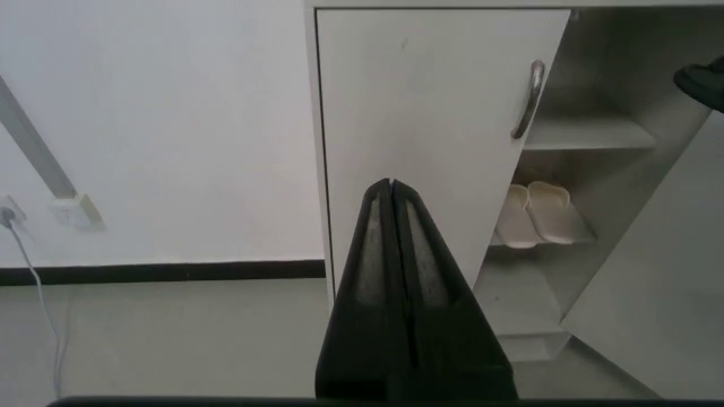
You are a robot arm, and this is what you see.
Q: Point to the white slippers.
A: (546, 213)
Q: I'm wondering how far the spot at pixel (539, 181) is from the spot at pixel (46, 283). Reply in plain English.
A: It comes to 127.4cm.
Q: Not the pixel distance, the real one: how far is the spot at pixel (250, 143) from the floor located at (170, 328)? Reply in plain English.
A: They're about 54.6cm apart.
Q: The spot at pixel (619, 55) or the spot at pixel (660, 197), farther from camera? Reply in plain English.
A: The farther one is the spot at pixel (619, 55).
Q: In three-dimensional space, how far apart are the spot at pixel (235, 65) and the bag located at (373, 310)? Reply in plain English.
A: I can't see the bag here.
